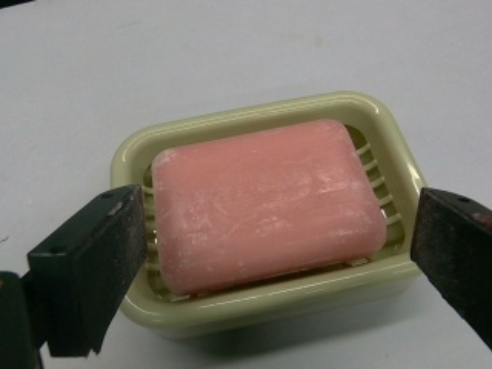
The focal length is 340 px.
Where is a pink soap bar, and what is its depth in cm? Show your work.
Position in the image: (266, 209)
Endpoints: (158, 226), (367, 184)
Size in the image = √((367 - 158)² + (226 - 184)²) = 213 px
True size ≈ 7.3 cm
Distance from the camera = focal length · true size / size in the image = 340 · 7.3 / 213 = 11.7 cm
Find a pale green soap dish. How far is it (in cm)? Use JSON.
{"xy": [360, 280], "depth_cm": 11.2}
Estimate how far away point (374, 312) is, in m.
0.14
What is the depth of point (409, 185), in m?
0.12
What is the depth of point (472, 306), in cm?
7.4
